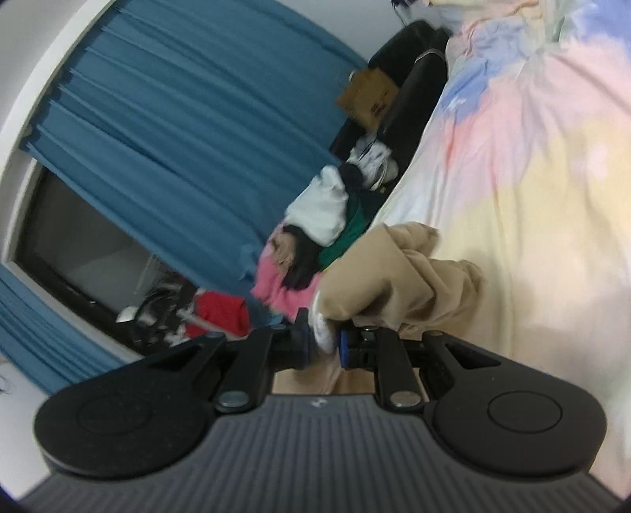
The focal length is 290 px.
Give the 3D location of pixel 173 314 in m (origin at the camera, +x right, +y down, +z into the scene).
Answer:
(-0.648, 0.298, 1.154)

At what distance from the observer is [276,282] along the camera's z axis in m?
1.337

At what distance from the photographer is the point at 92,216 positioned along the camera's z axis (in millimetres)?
1482

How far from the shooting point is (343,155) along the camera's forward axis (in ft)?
5.112

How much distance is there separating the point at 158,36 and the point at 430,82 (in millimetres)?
1567

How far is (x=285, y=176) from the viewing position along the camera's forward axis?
5.179ft

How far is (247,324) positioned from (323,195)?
73.3cm

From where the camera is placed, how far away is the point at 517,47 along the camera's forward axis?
391 mm

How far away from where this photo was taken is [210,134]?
1.427m

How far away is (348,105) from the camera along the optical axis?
1381mm

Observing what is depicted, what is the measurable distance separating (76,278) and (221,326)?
4.144 ft

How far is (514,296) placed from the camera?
0.264m

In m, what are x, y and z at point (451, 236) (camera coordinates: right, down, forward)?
(0.189, -0.015, 0.395)

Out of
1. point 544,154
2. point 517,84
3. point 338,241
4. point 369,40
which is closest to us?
point 544,154

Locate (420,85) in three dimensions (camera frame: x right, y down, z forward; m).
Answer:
(0.357, -0.581, 0.898)

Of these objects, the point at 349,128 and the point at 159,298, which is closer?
the point at 159,298

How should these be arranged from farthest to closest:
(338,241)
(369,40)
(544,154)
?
(369,40) → (338,241) → (544,154)

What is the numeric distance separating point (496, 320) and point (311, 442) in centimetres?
29.6

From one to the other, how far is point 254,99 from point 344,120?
532 mm

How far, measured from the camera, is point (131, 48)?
119.0cm

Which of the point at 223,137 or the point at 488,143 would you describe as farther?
the point at 223,137

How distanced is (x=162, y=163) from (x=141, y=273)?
2.408 feet
